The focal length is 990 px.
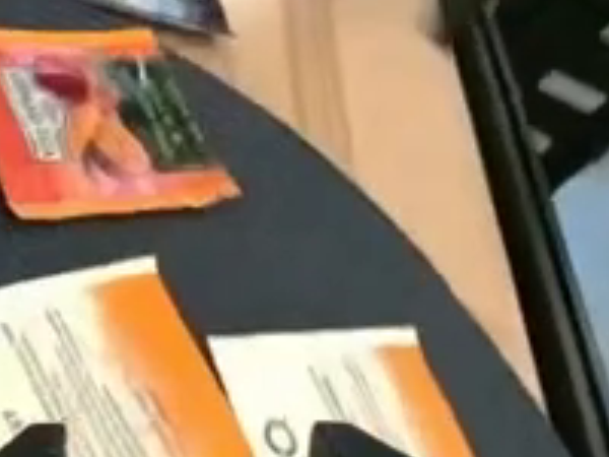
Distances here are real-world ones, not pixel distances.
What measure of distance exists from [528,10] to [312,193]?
1.107 feet

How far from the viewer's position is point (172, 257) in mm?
270

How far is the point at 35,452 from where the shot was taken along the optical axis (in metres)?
0.091

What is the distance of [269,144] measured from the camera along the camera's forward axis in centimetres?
33.1

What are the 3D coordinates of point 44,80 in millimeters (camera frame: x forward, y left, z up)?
(278, 74, 43)

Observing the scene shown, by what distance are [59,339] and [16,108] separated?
75 millimetres

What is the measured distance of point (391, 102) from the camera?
1.334 feet

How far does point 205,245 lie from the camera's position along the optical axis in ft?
0.924

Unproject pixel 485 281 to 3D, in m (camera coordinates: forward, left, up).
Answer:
(0.367, -0.060, -0.019)

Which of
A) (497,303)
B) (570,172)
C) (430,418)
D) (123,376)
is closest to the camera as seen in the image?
(123,376)

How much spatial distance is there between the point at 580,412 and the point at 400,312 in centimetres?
7.2

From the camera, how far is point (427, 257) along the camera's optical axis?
35.6 cm

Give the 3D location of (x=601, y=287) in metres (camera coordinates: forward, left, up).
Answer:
(1.885, -0.501, -0.109)

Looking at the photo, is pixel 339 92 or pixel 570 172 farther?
pixel 570 172

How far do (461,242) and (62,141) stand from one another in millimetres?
163

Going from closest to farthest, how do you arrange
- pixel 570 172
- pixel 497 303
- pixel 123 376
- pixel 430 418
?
pixel 123 376 → pixel 430 418 → pixel 497 303 → pixel 570 172

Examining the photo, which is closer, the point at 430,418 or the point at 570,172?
the point at 430,418

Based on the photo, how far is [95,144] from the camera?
0.275 metres

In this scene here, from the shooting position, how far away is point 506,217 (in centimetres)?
40.6

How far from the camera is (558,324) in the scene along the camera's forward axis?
36.9 cm

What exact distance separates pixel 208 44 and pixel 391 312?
11.4cm

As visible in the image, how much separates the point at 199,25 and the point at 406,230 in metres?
0.100

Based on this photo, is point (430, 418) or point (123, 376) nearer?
point (123, 376)
